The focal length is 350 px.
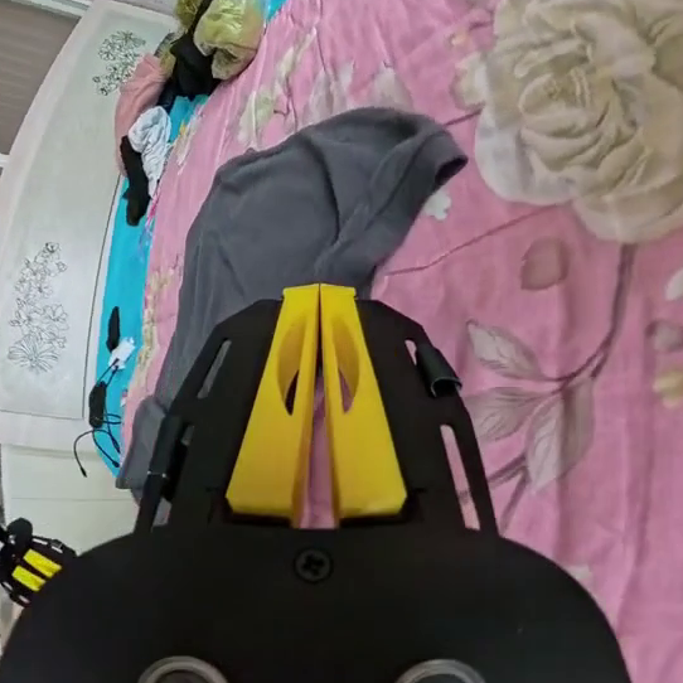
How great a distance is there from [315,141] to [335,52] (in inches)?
3.61

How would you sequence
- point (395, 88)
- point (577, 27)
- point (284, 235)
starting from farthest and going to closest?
point (284, 235) > point (395, 88) > point (577, 27)

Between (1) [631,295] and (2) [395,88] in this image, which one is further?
(2) [395,88]

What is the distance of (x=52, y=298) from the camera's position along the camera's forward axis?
2.511 ft

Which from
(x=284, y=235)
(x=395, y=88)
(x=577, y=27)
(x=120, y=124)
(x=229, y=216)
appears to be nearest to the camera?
(x=577, y=27)

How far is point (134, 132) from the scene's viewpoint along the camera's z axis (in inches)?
24.38

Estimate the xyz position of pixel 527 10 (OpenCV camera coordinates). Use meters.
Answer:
(0.107, -0.171, 0.120)

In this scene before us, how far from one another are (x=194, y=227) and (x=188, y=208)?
10.9cm

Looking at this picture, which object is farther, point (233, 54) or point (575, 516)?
point (233, 54)

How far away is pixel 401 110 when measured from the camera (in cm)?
19.2

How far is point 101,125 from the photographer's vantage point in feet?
2.717

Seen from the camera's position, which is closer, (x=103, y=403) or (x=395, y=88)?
(x=395, y=88)

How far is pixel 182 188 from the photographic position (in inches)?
18.95

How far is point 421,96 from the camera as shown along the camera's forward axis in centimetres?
18.1

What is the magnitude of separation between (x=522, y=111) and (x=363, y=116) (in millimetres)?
113

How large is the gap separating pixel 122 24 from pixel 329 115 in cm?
144.7

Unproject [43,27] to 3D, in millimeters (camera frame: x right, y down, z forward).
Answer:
(-1177, -1190, 683)

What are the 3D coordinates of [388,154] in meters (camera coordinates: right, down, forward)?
(0.030, -0.112, 0.193)

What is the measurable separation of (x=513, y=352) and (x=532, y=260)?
4.0 cm

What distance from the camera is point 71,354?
79.8cm

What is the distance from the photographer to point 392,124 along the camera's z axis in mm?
193

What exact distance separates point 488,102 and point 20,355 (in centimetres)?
110.7

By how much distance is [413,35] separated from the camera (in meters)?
0.177
